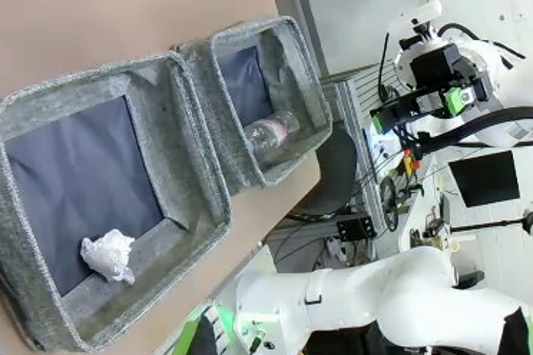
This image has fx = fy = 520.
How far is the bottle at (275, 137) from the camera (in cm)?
81.1
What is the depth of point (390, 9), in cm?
338.2
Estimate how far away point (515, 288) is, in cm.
371.2
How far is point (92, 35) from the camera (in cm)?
52.6
